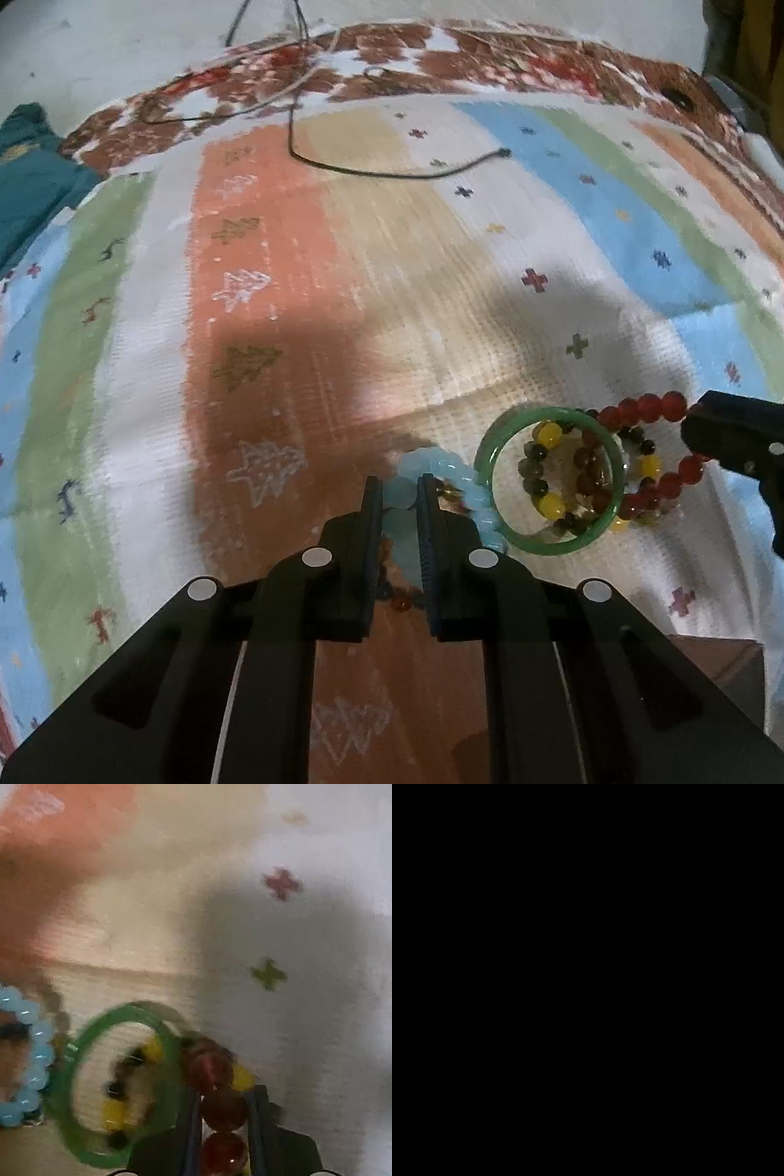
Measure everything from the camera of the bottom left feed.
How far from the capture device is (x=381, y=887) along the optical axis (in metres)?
0.22

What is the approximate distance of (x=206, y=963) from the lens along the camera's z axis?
0.21 m

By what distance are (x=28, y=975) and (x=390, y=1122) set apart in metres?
0.20

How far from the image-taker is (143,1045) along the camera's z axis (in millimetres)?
199

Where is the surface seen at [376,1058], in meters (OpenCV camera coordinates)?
(0.079, 0.034, 0.175)

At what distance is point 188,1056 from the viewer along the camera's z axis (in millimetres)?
192

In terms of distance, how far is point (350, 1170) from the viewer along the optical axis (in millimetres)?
157

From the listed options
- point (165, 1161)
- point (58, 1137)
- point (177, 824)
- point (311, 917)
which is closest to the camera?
point (165, 1161)

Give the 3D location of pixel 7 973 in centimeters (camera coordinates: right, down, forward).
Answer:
(-10.8, -0.5, 22.9)

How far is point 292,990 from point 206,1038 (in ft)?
0.15

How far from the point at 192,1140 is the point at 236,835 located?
0.20 meters

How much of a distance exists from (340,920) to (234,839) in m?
0.08

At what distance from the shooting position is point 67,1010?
0.21m

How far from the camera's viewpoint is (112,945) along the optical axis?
0.741ft

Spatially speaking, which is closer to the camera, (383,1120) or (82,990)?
(383,1120)

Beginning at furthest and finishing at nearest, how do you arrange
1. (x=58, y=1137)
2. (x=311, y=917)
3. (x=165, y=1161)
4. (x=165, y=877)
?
(x=165, y=877)
(x=311, y=917)
(x=58, y=1137)
(x=165, y=1161)

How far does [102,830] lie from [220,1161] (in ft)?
0.74

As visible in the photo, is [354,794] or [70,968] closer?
[70,968]

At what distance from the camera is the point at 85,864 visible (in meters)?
0.26

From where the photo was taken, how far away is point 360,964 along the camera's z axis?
19.5 cm

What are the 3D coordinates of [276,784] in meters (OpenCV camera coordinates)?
(0.052, -0.133, 0.266)

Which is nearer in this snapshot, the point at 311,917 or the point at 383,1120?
the point at 383,1120
